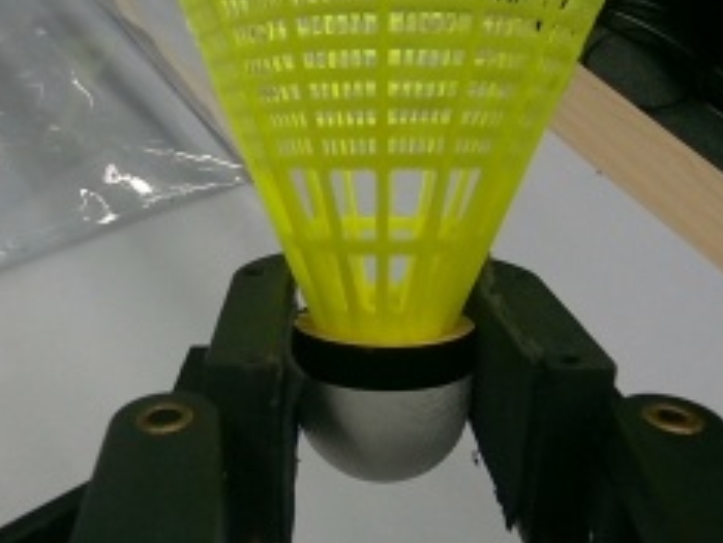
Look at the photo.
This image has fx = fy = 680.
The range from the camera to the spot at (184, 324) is 233 millimeters.
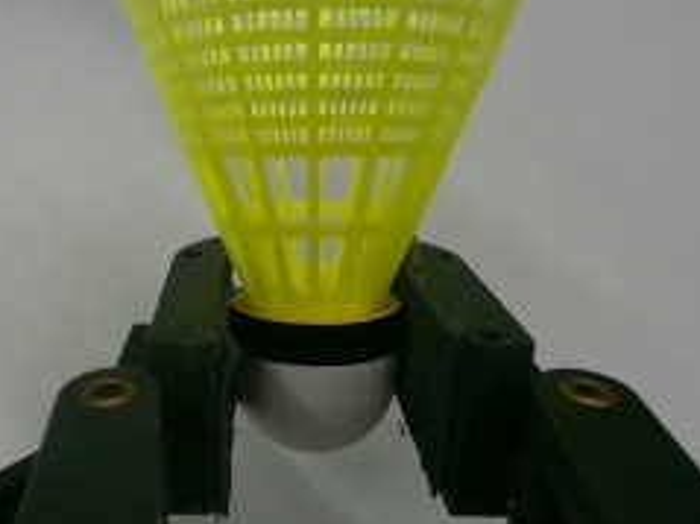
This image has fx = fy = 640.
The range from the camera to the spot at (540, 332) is 168 millimeters.
